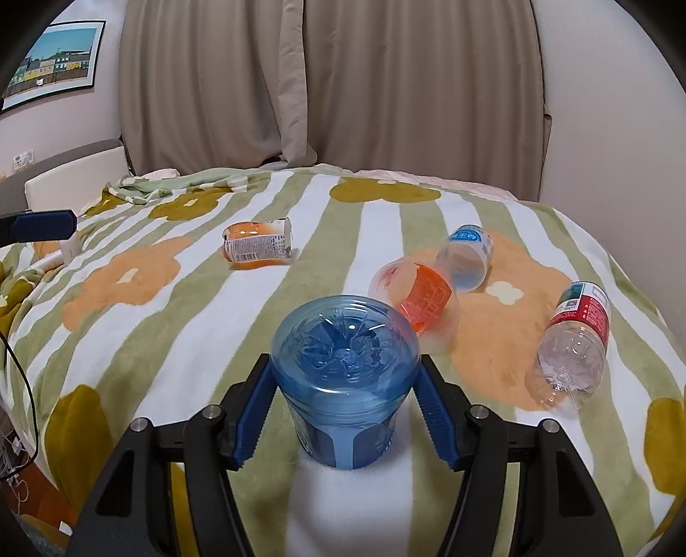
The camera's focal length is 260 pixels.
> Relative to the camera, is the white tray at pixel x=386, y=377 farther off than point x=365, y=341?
I don't see a white tray.
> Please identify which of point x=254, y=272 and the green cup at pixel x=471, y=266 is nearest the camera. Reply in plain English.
This photo doesn't show any green cup.
> i need the depth for the orange crumpled cup at pixel x=257, y=244
(in inches) Reply in plain English.
The orange crumpled cup at pixel x=257, y=244 is at a depth of 11.0 inches.
> what depth is the blue translucent plastic cup at pixel x=345, y=381 at
(in inches) Reply in plain English.
From the look of it, the blue translucent plastic cup at pixel x=345, y=381 is 3.4 inches from the camera.
